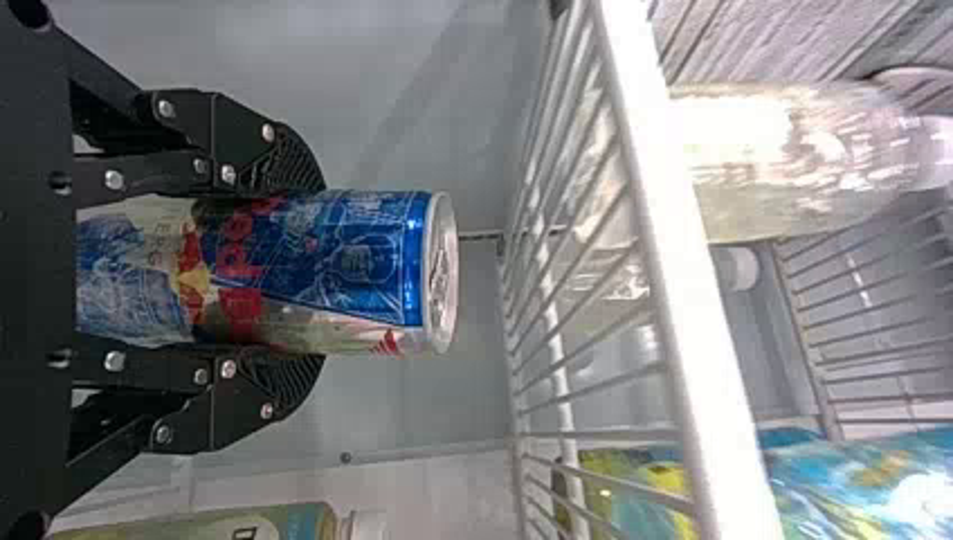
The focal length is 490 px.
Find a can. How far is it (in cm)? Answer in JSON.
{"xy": [320, 273], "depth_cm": 14.1}
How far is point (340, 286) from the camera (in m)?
0.140
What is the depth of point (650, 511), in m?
0.163
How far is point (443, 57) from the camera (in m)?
0.236
